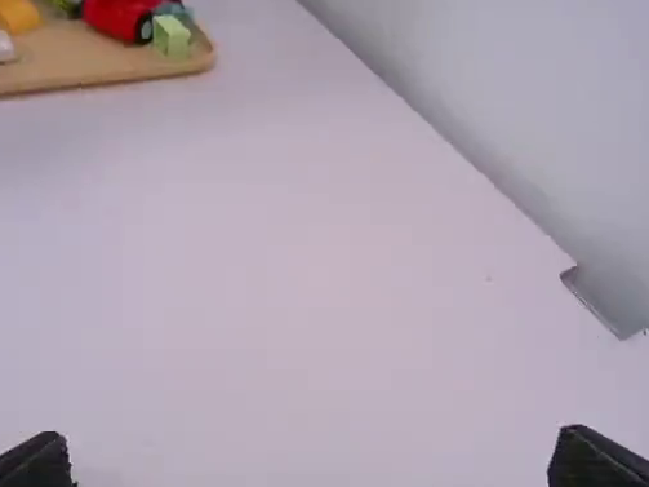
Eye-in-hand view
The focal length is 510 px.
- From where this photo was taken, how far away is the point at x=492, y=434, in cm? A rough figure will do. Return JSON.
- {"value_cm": 29}
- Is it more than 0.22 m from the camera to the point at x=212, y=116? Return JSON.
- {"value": true}
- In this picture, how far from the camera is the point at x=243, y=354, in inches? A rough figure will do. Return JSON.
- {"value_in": 11}
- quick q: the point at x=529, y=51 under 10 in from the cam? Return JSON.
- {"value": false}
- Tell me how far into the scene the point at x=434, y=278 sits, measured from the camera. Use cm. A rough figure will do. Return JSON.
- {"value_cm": 37}
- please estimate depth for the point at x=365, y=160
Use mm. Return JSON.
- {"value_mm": 443}
